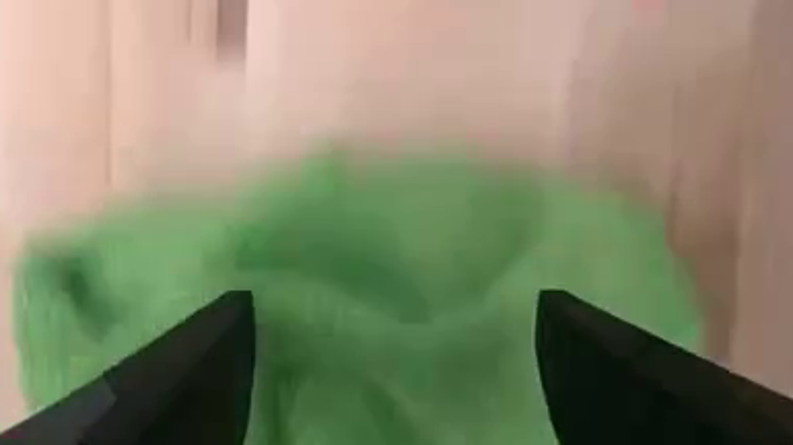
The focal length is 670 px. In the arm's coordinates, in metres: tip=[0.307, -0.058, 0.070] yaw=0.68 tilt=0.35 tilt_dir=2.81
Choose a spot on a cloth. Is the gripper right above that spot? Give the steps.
Cloth: at (375, 303)
Spot straight below the gripper: (431, 261)
Offset right in the picture ≈ -0.015 m
Offset up in the picture ≈ -0.012 m
Picture right, in the arm's axes = (cos(yaw), sin(yaw)) = (cos(0.68), sin(0.68)) = (0.778, 0.629)
Picture up, in the arm's axes = (-sin(yaw), cos(yaw)) = (-0.629, 0.778)
Move = offset right * picture right + offset up * picture up = -0.015 * (0.778, 0.629) + (-0.012) * (-0.629, 0.778) = (-0.004, -0.019) m
Target = tip + move = (0.307, -0.058) + (-0.004, -0.019) = (0.303, -0.077) m
Length of the move = sqrt((-0.004)^2 + (-0.019)^2) = 0.019 m
Lined up (within 0.02 m)? 0.019 < 0.02, so yes
